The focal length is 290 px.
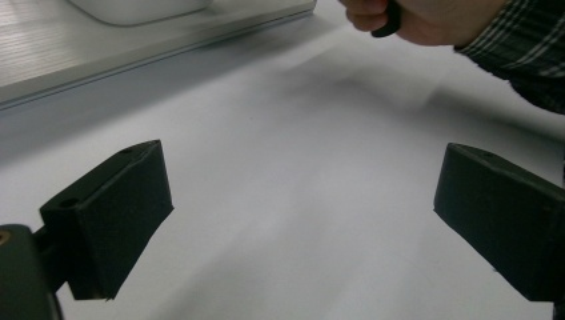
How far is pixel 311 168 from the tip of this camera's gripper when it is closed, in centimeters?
7.7

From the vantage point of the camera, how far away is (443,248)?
16.6 centimetres

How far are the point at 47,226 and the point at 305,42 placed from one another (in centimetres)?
29.7

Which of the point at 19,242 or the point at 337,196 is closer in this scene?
the point at 19,242

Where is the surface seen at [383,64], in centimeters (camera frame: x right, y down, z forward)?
(10.8, -10.3, 31.1)

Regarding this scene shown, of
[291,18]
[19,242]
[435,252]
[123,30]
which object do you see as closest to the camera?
[19,242]

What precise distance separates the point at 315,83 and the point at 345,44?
0.331 ft

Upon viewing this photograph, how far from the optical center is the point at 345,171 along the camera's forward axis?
0.193m

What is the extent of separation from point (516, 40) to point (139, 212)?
0.932 ft

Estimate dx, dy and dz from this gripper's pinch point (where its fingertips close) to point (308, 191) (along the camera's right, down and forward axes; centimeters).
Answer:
(0.6, 1.7, 6.4)

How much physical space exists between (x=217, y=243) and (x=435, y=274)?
0.116 meters

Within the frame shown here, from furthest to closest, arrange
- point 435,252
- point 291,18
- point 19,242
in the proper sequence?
point 291,18 > point 435,252 > point 19,242

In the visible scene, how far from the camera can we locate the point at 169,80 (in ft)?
0.725

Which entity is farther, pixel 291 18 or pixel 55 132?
pixel 291 18

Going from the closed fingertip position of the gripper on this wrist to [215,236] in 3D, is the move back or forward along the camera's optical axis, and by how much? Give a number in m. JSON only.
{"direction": "forward", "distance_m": 0.033}

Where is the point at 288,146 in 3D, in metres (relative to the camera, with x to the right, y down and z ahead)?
(0.004, -0.010, 0.199)

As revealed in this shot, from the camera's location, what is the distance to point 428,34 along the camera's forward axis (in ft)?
0.801

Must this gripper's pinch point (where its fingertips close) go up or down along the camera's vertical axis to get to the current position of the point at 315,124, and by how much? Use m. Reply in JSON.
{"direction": "up", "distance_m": 0.029}

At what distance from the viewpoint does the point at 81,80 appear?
0.194 metres

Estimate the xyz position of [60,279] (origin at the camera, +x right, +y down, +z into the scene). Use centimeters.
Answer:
(-4.6, 2.5, 6.0)

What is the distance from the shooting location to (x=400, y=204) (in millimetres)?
183

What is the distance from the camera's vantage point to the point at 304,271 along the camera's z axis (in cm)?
14.1

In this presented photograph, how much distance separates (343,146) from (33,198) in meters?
0.182

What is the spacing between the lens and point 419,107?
0.267m

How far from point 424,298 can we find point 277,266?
0.075 metres

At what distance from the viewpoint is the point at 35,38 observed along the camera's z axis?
198 millimetres
